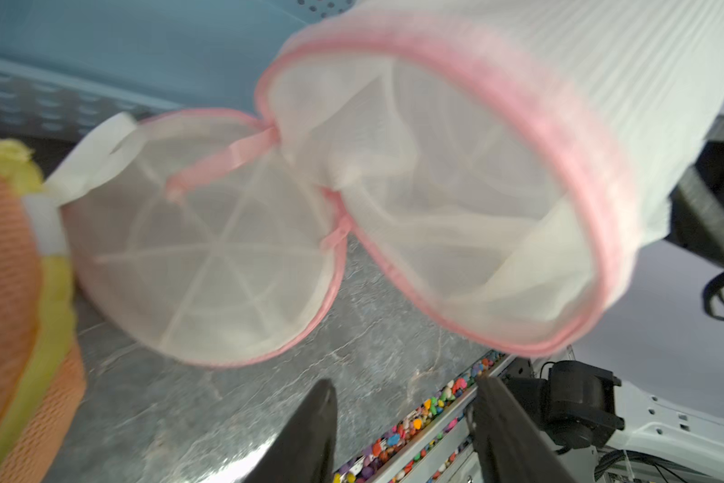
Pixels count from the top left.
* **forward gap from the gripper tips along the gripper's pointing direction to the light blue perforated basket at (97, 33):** 19.8 cm
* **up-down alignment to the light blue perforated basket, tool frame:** Up: 10.1 cm
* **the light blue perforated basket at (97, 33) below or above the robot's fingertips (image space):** Above
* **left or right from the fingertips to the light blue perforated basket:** Left
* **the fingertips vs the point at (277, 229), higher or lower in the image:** Lower
